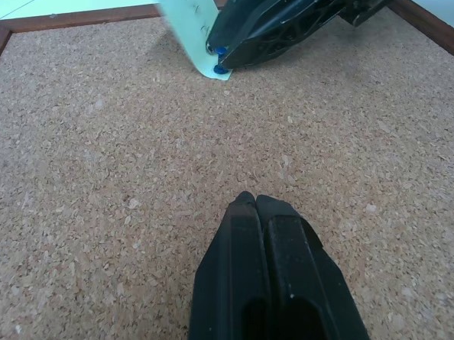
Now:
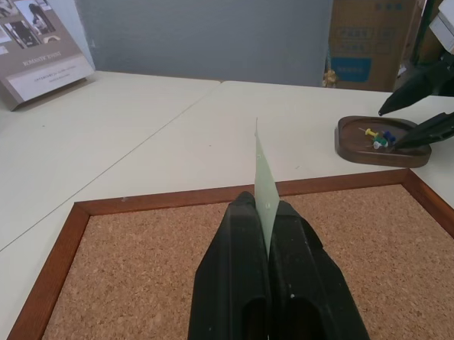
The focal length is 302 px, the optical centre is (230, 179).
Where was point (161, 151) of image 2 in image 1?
out of view
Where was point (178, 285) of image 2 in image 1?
[122, 78]
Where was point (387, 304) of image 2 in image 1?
[347, 78]
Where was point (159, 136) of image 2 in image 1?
out of view
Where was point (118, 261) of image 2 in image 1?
[51, 66]
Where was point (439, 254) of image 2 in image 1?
[403, 41]
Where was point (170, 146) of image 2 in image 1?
out of view
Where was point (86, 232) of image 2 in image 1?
[9, 46]
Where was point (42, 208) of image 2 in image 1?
out of view
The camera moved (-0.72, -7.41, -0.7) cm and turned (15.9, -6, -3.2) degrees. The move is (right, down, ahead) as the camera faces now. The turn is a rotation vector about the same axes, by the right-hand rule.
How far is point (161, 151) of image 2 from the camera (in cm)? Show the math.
In image 1: out of view, so can't triangulate
Estimated depth ~ 34.0 cm
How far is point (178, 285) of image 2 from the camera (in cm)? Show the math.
In image 1: (122, 78)
Lens distortion: small
Without the rotation = (122, 78) rotated by (-15.9, 6, 3.2) degrees = (164, 162)
Disparity in y = 162 - 285 = -123 px
Pixels from centre = 162 - 179 = -17 px
Depth = (focal length * move down - pixels from centre * move ahead) / disparity = (302 * (-7.41) - (-17) * (-0.7)) / (-123) = (-2237.82 - 11.9) / (-123) = -2249.72 / (-123) = 18.3 cm
